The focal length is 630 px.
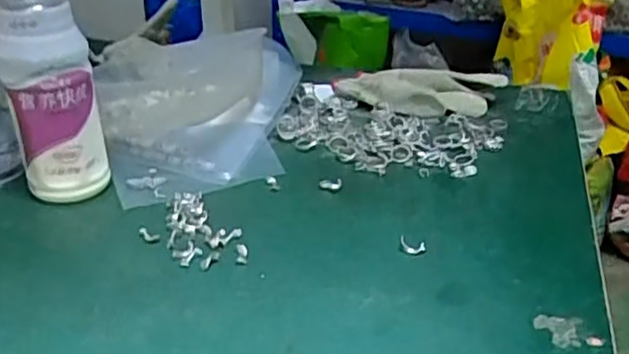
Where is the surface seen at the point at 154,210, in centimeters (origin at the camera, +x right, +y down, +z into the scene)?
(-13.5, 2.9, 55.3)

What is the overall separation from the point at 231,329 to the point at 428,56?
4.204 feet

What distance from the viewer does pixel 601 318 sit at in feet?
1.412

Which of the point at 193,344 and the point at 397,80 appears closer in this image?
the point at 193,344

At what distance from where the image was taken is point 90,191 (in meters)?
0.572

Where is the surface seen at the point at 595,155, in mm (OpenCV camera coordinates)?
(799, -61, 1745)

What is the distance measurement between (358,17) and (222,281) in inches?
48.72

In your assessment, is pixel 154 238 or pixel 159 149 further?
pixel 159 149

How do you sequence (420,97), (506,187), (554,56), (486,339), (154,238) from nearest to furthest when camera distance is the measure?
(486,339), (154,238), (506,187), (420,97), (554,56)

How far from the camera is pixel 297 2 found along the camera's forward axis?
1.831 m

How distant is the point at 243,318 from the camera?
442 mm

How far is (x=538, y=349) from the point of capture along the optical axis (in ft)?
1.341

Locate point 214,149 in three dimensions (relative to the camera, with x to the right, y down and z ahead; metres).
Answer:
(-0.096, -0.027, 0.631)

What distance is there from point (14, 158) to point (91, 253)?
149 mm

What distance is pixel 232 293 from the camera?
465 mm

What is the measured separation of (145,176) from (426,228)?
0.264m

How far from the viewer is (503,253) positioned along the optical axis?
50.2 cm

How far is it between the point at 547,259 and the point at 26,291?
1.301 feet

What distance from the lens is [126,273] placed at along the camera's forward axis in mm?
487

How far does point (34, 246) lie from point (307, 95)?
0.353 m

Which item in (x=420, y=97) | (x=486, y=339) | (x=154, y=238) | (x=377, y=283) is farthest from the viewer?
(x=420, y=97)

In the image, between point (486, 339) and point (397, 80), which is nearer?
point (486, 339)

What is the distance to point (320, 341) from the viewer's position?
42.3cm
